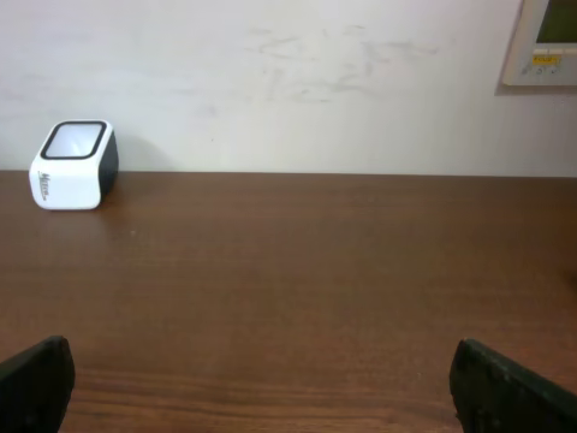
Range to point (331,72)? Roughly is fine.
0.57m

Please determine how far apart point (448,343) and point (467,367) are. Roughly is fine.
0.27m

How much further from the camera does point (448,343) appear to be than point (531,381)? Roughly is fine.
0.26m

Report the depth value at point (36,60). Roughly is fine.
0.54m

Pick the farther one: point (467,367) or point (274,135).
point (274,135)

